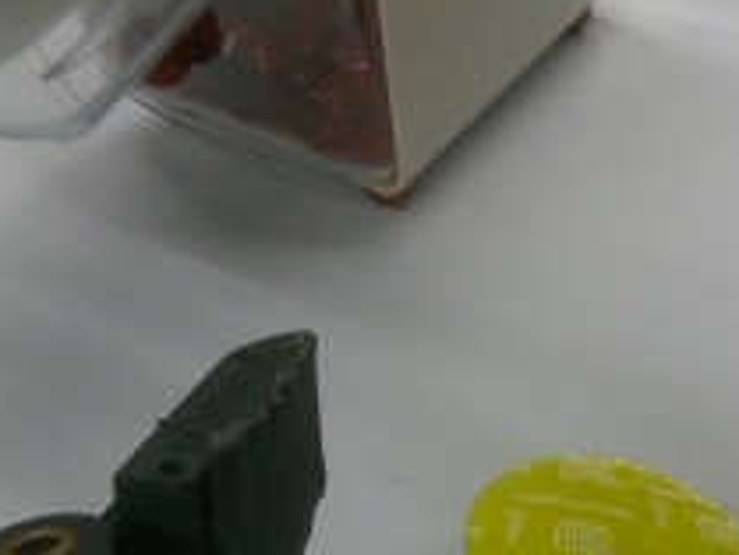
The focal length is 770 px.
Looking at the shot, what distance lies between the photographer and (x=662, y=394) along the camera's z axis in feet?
0.607

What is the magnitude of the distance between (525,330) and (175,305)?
3.93 inches

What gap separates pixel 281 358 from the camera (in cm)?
9.2

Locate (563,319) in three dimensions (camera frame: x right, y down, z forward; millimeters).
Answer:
(54, 12, 207)

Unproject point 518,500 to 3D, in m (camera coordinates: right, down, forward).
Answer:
(0.027, 0.040, 0.134)

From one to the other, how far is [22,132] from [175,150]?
0.457 ft

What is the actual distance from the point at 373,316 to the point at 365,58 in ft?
0.224

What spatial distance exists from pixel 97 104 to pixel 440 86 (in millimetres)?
104

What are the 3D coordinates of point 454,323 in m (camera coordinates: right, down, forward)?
(0.024, 0.013, 0.211)

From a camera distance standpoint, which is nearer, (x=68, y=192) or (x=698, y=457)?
(x=698, y=457)

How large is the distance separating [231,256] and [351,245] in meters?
0.036

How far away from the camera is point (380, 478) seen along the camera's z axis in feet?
0.592

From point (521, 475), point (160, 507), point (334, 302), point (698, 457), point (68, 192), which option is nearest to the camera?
point (160, 507)

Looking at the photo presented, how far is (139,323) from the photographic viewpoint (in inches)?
8.91

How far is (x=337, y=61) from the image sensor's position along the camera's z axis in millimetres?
202

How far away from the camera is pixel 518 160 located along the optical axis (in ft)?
0.845

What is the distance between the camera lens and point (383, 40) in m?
0.191

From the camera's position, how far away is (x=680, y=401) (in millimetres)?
183

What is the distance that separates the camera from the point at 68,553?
0.066 meters

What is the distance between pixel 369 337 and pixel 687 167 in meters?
0.122

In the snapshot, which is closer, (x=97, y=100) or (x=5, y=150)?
(x=97, y=100)

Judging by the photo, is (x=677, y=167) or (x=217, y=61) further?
(x=677, y=167)

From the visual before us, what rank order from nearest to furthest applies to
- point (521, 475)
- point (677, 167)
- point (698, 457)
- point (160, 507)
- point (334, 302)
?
point (160, 507) → point (521, 475) → point (698, 457) → point (334, 302) → point (677, 167)
